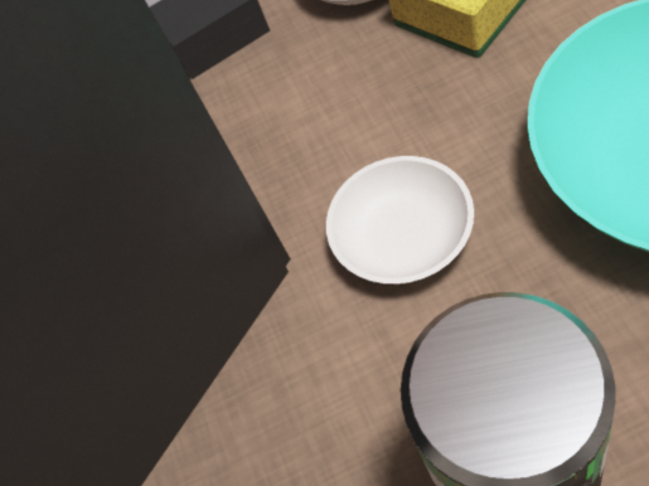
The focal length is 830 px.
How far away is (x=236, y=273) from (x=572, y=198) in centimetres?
17.1

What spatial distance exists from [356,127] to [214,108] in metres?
0.097

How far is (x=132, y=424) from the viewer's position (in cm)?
39.0

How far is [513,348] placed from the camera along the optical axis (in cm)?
29.0

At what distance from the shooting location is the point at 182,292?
0.382 metres

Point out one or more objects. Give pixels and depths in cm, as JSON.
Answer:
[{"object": "can", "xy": [511, 416], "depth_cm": 27.8}, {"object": "block", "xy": [211, 19], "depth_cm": 53.0}]

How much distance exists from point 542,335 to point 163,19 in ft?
1.170

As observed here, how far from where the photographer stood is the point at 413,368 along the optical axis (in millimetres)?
295

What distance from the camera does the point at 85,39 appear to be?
280 mm

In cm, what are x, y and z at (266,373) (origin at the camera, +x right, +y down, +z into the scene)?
(-3.0, 6.8, 43.1)

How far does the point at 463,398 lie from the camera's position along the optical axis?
0.285m

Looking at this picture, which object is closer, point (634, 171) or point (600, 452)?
point (600, 452)

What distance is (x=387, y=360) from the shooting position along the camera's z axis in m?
0.418

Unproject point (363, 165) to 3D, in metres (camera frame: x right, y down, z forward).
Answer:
(0.023, -0.045, 0.483)

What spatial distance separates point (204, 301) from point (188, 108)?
10.4 centimetres

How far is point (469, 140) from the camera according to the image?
0.474 metres
